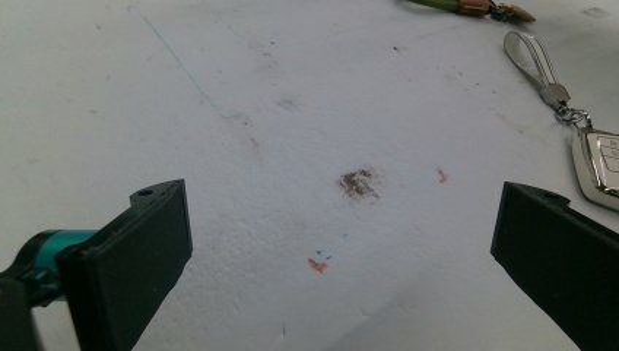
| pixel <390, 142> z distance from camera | 204 mm |
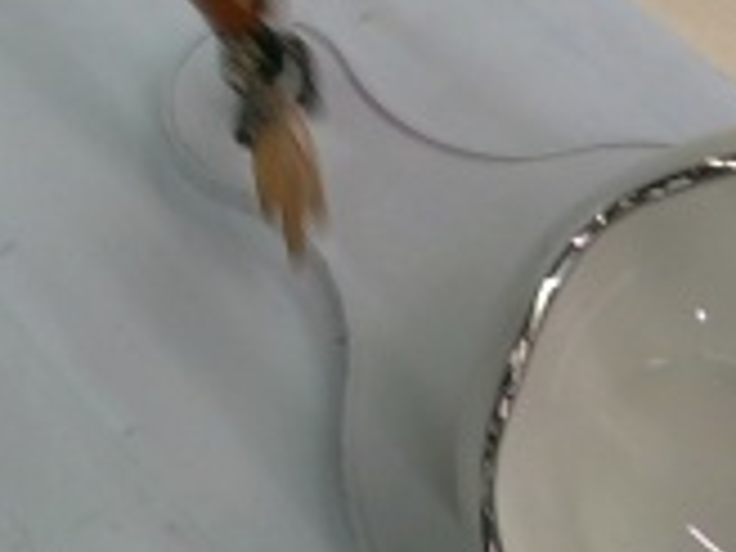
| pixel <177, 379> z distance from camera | 267 mm |
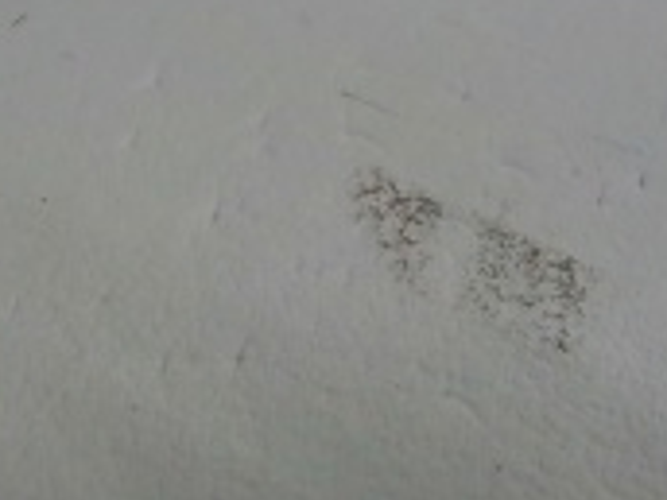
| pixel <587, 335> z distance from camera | 156 mm |
